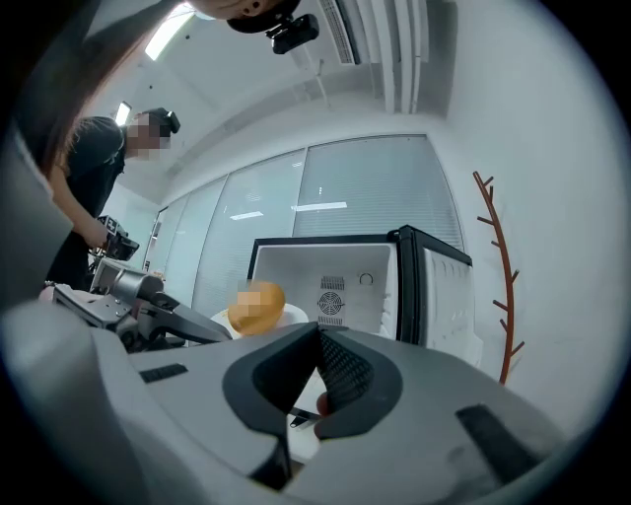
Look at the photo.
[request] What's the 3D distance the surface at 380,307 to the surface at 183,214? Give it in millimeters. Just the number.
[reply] 2708
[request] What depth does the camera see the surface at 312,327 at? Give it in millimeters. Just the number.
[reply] 97
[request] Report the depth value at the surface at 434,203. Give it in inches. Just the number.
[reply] 29.6
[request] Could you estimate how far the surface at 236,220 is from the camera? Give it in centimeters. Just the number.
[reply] 126.7
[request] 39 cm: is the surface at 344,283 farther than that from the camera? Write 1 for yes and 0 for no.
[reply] 1
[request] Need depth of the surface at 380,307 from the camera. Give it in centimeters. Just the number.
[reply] 45.3
